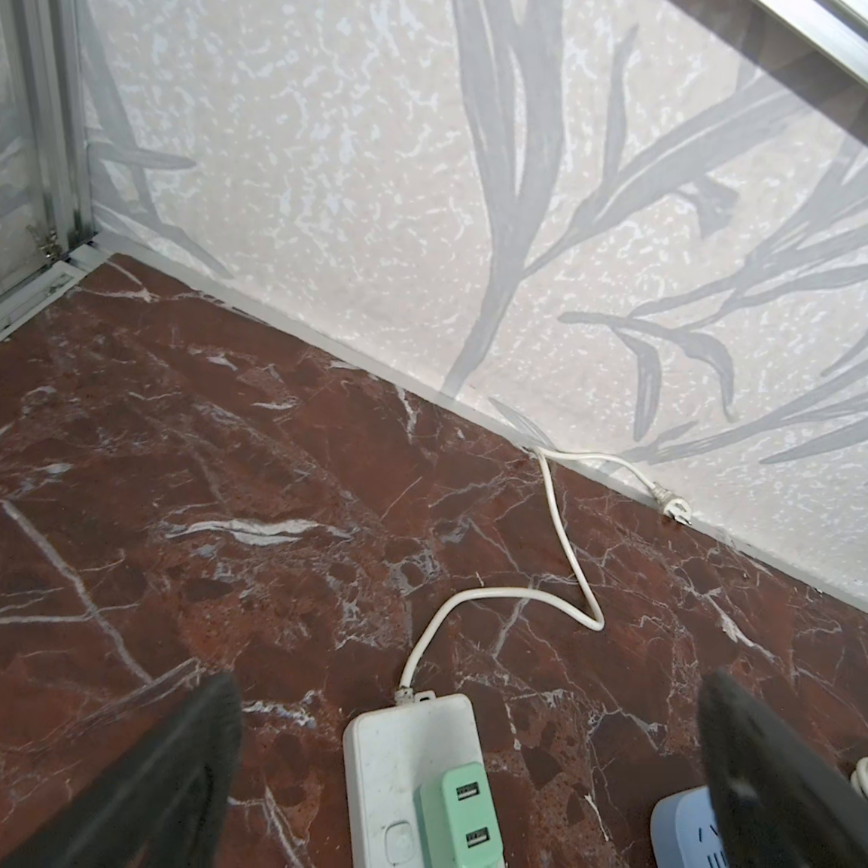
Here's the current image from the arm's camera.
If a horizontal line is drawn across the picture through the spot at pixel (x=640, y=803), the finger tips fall above it.
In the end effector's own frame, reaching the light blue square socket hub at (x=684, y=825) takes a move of 14.9 cm right, 30.0 cm down and 12.7 cm forward.
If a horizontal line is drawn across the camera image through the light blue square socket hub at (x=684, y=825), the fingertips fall above it.
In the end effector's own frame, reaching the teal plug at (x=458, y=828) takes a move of 0.3 cm left, 18.9 cm down and 7.3 cm forward.
